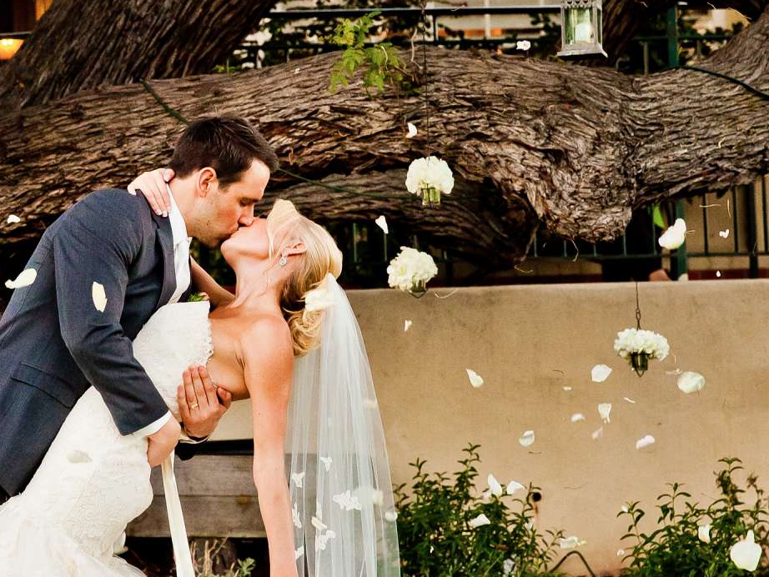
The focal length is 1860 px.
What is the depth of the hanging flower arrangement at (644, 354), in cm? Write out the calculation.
Endpoints: (626, 328), (658, 361)
True size ≈ 19.3 cm
Size in pixels = √((658 − 626)² + (361 − 328)²) = 46 px
Depth = focal length × true size / size in pixels = 1860 × 19.3 / 46 = 780.4 cm
